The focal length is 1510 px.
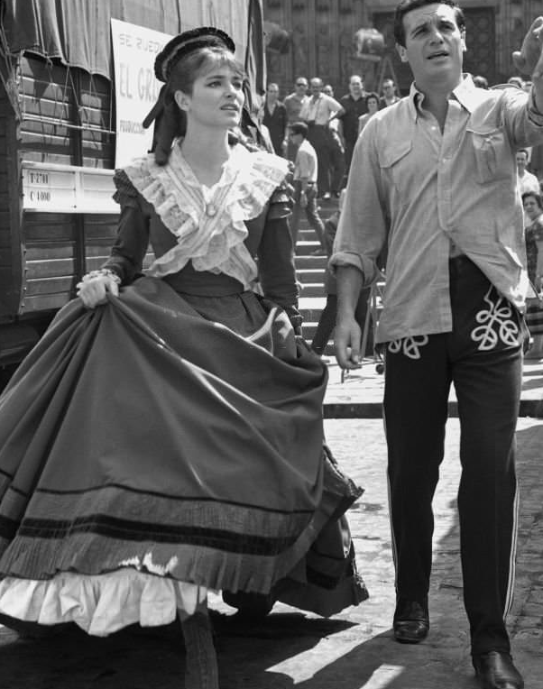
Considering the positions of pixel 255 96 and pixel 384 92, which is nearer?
pixel 255 96

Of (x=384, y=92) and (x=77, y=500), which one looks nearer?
(x=77, y=500)

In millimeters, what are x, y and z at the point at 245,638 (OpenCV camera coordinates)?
(-86, 980, 5047)

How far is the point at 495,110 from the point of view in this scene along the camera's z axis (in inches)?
183

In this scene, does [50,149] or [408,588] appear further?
[50,149]

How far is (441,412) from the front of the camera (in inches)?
190

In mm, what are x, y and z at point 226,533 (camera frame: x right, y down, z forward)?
(-123, 519, 4144)

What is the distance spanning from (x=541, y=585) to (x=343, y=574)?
1336 mm

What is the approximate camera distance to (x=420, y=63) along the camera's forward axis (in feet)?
15.5

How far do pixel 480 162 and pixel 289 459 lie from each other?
3.61ft

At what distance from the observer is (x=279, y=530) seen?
4252mm

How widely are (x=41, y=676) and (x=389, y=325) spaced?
154 centimetres

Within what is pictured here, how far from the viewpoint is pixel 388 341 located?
15.7ft

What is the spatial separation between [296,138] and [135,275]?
47.6ft

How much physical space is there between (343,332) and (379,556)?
1953 millimetres

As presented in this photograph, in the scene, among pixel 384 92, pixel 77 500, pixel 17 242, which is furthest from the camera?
pixel 384 92

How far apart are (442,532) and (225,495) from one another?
9.71ft

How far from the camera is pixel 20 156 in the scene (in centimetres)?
810

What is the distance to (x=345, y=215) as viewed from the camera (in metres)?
4.94

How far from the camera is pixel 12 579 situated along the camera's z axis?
4.16 m

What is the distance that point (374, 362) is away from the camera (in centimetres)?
1474

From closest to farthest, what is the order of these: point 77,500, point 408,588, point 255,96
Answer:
point 77,500, point 408,588, point 255,96

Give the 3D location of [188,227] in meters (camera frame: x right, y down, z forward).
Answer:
(-0.26, -0.36, 4.66)
